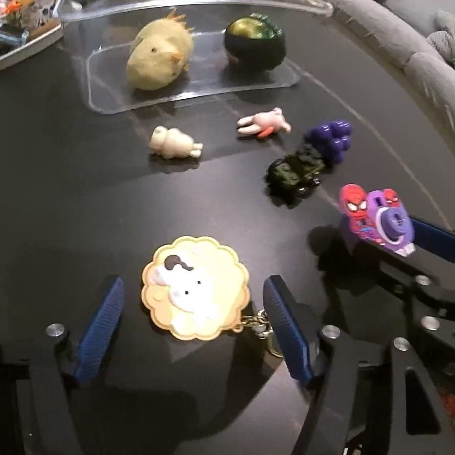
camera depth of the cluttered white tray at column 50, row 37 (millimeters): 259
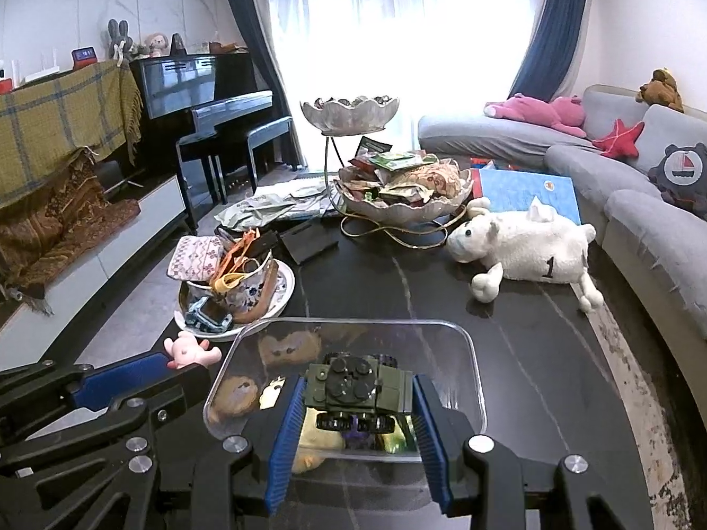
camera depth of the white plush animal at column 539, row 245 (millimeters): 478
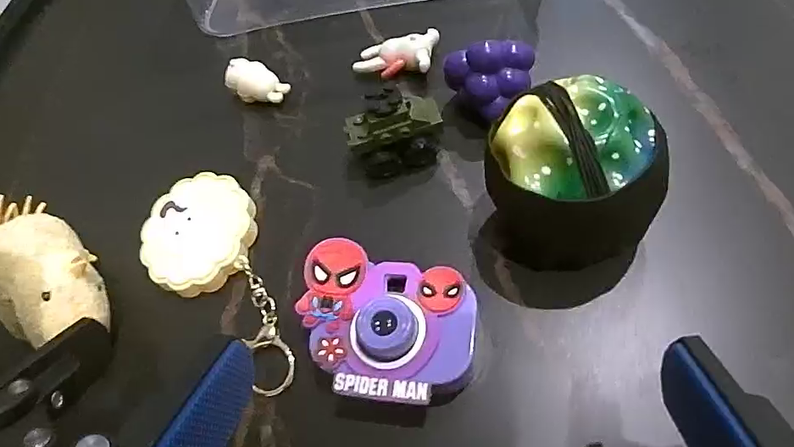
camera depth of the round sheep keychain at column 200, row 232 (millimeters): 199
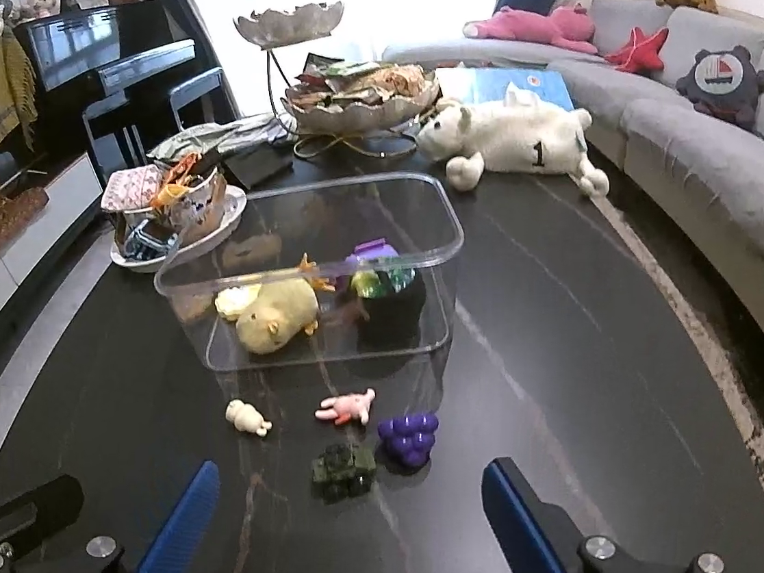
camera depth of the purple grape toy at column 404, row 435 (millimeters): 256
